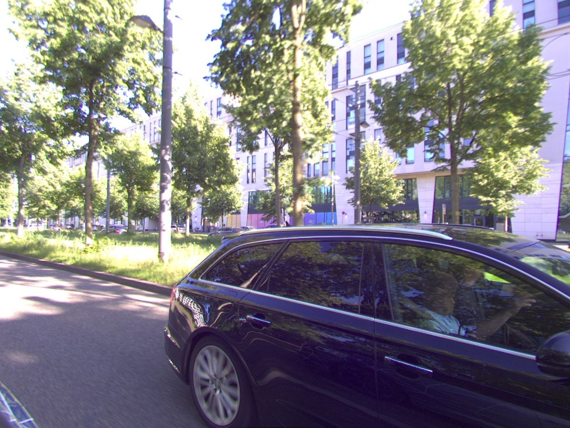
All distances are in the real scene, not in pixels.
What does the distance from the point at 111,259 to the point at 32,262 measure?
4.28 metres

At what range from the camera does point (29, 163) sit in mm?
21112

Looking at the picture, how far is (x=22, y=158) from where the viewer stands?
20.0 metres

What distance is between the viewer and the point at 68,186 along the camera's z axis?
135 feet

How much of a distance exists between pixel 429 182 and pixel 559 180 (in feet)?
38.2

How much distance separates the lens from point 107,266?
994 cm

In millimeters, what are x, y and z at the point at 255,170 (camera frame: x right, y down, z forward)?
(-4874, -7027, 58844)

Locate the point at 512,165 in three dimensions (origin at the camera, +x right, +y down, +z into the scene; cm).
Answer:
(1505, -313, 2383)

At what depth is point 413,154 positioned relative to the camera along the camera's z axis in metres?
40.3

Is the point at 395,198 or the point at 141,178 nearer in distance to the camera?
the point at 395,198

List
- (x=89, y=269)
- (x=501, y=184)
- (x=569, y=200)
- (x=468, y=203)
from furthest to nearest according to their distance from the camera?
(x=468, y=203), (x=569, y=200), (x=501, y=184), (x=89, y=269)

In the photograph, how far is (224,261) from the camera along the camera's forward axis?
31.6 ft

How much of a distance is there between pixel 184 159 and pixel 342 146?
1027 inches

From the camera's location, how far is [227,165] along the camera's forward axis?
2858 cm

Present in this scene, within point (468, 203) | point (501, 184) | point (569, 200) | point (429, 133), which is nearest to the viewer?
point (429, 133)

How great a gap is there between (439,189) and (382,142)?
2559cm

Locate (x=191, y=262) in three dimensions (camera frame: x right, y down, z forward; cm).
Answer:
(-247, 124, 940)

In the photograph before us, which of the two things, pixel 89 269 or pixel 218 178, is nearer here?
pixel 89 269

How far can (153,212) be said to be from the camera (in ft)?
182

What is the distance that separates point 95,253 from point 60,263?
1125 millimetres

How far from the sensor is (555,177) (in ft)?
109

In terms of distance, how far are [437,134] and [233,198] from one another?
31.0 m
